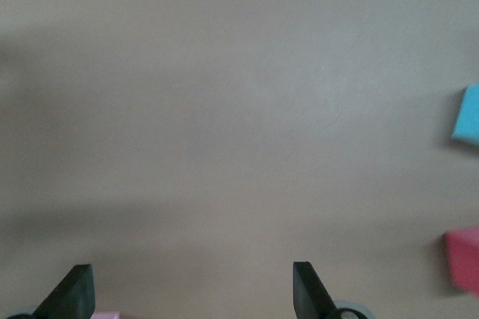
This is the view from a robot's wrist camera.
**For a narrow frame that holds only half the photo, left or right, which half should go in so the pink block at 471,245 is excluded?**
Left.

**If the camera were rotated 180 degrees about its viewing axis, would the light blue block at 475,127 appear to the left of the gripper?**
Yes.

